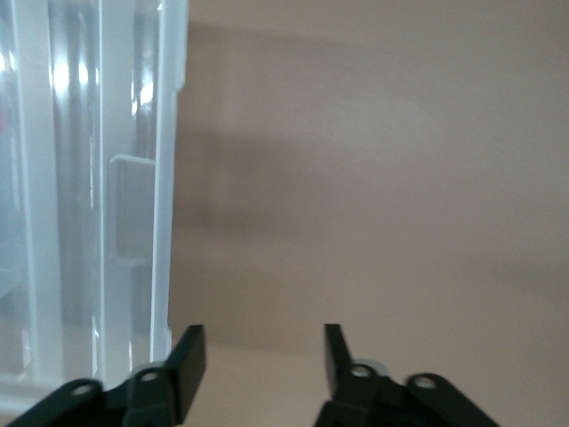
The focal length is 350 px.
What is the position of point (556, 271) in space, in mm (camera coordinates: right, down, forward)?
(351, 74, 443)

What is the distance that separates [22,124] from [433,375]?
394 millimetres

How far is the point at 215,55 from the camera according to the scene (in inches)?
15.71

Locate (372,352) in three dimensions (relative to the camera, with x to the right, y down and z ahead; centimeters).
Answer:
(11.9, 19.3, 47.9)

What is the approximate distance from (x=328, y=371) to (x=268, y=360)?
0.374 meters

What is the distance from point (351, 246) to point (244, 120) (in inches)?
8.17

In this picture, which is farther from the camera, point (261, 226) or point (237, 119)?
point (261, 226)

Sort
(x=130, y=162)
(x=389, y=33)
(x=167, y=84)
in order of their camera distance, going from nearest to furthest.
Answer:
(x=167, y=84), (x=130, y=162), (x=389, y=33)

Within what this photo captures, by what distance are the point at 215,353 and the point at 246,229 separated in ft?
0.625

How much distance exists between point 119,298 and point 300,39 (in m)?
0.331

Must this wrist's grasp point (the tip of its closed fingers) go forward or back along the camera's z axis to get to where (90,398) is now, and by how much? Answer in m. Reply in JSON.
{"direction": "back", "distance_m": 0.063}

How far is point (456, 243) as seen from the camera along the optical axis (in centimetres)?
44.0

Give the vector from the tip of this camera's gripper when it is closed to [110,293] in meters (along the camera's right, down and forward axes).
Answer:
(-0.144, 0.009, 0.136)

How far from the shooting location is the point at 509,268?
445 millimetres

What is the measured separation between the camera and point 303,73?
0.400 m

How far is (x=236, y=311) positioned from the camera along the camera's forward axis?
47.2cm

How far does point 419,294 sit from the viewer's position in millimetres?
457

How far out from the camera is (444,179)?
0.422 meters

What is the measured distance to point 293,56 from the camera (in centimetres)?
39.6

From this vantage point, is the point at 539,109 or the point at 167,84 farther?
the point at 539,109

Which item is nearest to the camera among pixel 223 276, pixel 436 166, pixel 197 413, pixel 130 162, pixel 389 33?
pixel 130 162

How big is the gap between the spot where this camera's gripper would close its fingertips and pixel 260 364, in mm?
361

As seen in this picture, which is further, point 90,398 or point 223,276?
point 223,276

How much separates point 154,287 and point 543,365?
527 millimetres

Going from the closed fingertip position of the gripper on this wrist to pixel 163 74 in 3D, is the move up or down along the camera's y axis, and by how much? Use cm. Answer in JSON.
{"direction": "up", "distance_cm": 14.9}

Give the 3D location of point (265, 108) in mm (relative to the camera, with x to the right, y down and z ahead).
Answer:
(-26, -127, 411)

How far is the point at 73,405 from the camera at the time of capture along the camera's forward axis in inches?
3.85
